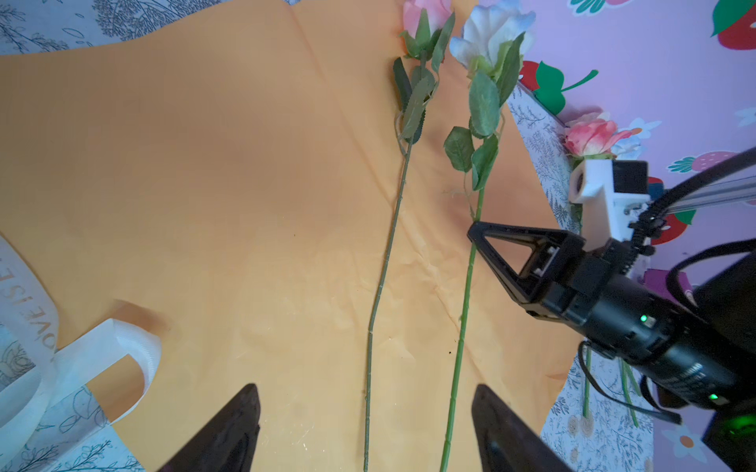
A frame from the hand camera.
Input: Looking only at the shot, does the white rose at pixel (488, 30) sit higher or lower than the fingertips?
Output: higher
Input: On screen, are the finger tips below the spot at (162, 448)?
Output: no
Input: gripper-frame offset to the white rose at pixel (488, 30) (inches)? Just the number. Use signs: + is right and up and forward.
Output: [4.7, 5.8, 9.6]
